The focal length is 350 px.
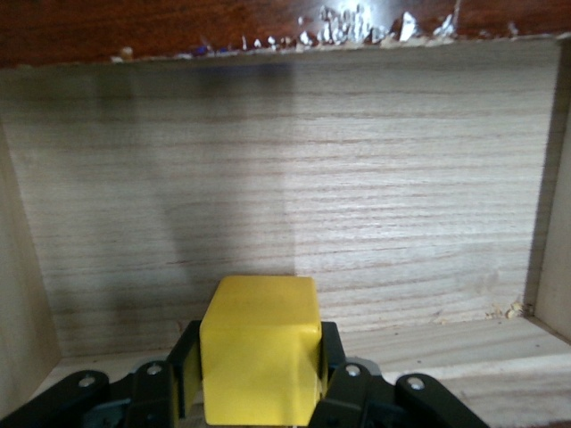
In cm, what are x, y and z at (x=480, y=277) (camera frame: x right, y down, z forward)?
(12.0, 3.9, 21.4)

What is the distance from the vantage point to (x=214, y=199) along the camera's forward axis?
0.615 feet

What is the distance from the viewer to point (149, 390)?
0.344 ft

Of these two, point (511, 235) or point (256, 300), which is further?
point (511, 235)

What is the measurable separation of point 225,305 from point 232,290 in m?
0.014

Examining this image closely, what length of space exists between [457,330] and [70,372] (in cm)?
23.1

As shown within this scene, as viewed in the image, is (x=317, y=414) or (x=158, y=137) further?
(x=158, y=137)

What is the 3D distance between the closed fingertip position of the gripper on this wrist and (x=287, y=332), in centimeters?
3.6

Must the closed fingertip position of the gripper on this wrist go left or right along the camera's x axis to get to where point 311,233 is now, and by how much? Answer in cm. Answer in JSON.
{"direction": "right", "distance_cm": 2.4}

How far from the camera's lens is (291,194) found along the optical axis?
19.1 centimetres

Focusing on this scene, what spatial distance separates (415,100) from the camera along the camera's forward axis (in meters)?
0.184

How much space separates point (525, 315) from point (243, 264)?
0.187m

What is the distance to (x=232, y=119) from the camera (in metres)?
0.178

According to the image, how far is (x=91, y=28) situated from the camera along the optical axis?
88mm

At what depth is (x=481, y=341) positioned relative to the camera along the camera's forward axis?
20.4 cm

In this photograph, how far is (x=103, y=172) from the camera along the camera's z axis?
0.587 feet

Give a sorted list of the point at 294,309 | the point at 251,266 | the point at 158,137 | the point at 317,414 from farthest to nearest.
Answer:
1. the point at 251,266
2. the point at 158,137
3. the point at 294,309
4. the point at 317,414

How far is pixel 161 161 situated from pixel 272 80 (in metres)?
0.071

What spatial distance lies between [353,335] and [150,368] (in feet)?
0.433

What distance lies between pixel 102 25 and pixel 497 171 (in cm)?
20.3

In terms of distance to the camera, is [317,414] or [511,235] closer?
[317,414]

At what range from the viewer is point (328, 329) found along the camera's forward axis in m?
0.145

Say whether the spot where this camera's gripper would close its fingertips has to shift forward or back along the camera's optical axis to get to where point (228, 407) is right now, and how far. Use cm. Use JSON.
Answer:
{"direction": "back", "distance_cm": 2.4}

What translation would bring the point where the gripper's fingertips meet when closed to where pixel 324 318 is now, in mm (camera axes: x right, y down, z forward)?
(33, 4, 48)

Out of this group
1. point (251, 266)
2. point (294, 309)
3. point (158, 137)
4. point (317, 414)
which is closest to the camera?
point (317, 414)

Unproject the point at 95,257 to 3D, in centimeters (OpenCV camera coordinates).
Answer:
(-10.6, 2.3, 18.9)

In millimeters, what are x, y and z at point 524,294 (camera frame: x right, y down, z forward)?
(152, 51, 220)
